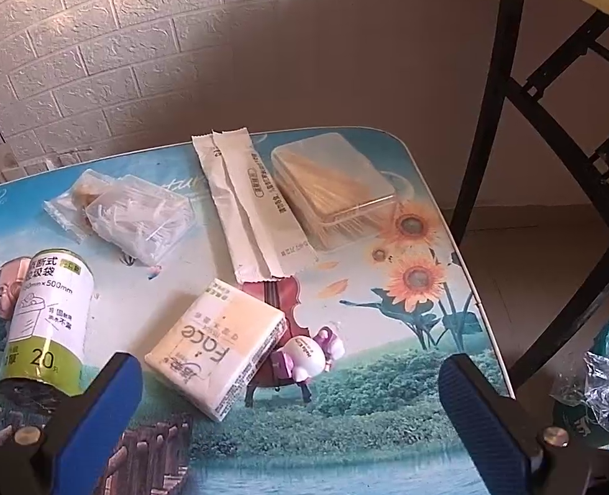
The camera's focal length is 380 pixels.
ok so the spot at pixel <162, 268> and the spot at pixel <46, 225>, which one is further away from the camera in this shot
spot at pixel <46, 225>
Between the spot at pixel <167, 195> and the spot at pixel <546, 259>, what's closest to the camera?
spot at pixel <167, 195>
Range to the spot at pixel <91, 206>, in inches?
10.2
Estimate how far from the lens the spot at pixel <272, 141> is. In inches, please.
13.6
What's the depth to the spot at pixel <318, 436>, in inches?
6.6
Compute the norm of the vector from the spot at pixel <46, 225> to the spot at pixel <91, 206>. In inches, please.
3.0
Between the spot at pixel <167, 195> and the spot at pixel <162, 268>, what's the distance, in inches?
2.2
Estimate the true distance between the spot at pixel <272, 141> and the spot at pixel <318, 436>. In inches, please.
10.4
